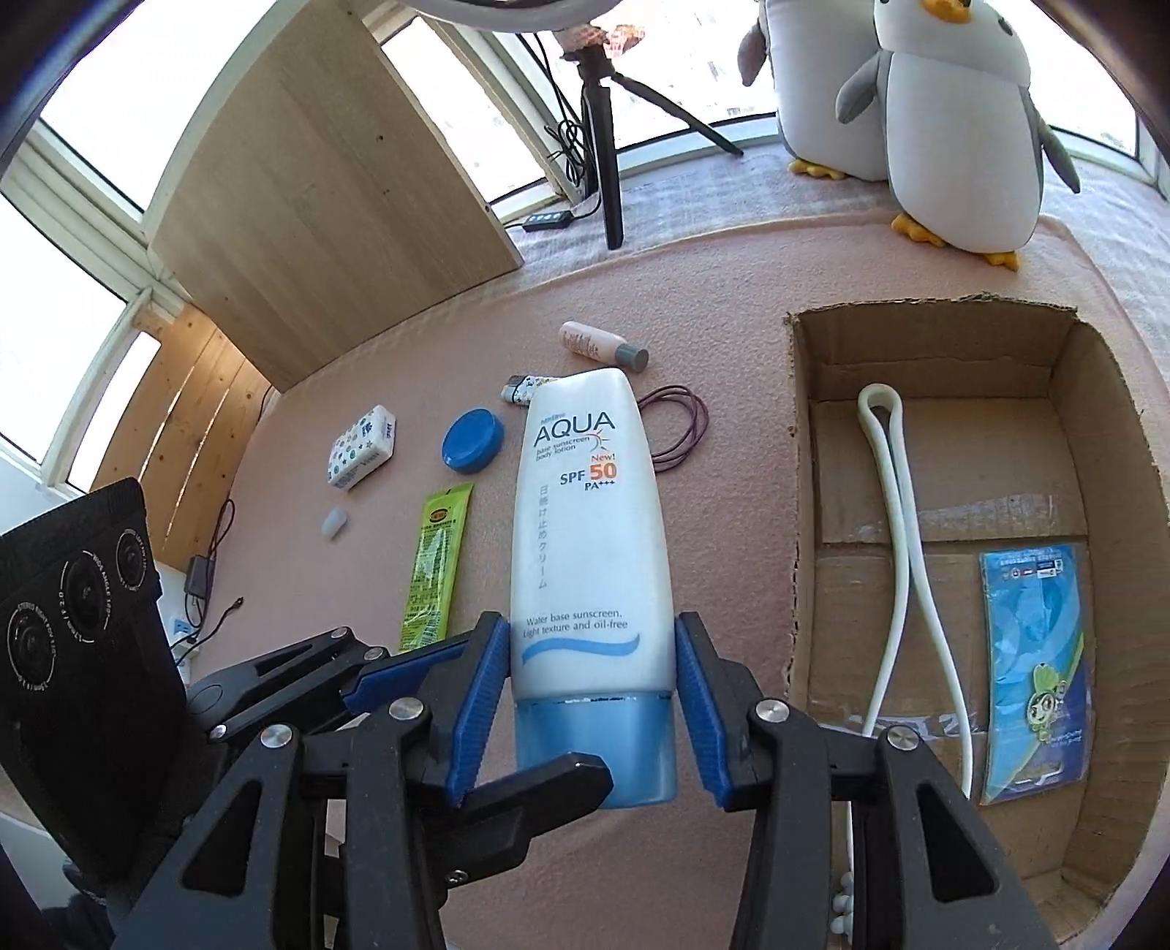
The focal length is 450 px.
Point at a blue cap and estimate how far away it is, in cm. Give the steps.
Position in the image: (473, 441)
Edge pixels: (448, 466), (496, 417)
Span in pixels = sqrt((496 - 448)^2 + (466 - 417)^2) = 69 px
True span: about 5.0 cm
Depth = focal length * true span / span in pixels = 450 * 5.0 / 69 = 32.6 cm
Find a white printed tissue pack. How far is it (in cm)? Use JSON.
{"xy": [363, 446], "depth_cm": 36.3}
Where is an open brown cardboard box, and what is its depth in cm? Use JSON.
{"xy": [798, 512], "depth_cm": 13.7}
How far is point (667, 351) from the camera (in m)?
0.281
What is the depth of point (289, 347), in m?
0.570
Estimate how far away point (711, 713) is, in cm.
7.9
